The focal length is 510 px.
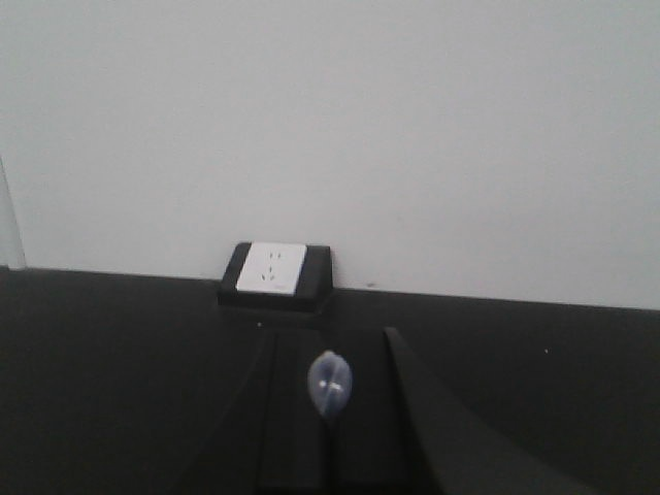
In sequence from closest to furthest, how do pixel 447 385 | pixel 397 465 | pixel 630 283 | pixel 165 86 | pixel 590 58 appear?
1. pixel 397 465
2. pixel 447 385
3. pixel 590 58
4. pixel 630 283
5. pixel 165 86

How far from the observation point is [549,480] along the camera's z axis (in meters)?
0.066

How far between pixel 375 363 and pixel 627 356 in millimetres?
558

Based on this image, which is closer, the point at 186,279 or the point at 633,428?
the point at 633,428

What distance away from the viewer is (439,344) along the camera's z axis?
0.599 m

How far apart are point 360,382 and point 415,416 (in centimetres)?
1.8

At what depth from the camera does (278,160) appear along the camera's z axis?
0.729m

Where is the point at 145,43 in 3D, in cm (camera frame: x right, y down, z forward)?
(-26.3, -26.8, 73.3)

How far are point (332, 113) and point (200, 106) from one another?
197mm

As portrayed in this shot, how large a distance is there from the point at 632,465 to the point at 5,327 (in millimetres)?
746

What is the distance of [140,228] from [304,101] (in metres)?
0.347

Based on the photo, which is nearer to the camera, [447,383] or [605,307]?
[447,383]

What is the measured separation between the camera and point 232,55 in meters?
0.703

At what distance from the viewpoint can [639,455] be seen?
419 millimetres

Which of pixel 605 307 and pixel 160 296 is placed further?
pixel 160 296

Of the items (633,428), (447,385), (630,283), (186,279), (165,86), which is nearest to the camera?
(633,428)

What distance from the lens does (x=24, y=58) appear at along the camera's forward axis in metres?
0.794

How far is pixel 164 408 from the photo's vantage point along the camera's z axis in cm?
51.0

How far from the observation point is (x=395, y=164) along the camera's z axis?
0.688m

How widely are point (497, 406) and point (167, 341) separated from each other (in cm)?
39.3

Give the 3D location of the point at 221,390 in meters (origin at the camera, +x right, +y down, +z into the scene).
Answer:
(-0.114, 0.167, 0.536)

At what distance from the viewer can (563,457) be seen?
16.60 inches

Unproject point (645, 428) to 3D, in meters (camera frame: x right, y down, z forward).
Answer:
(0.276, 0.173, 0.449)
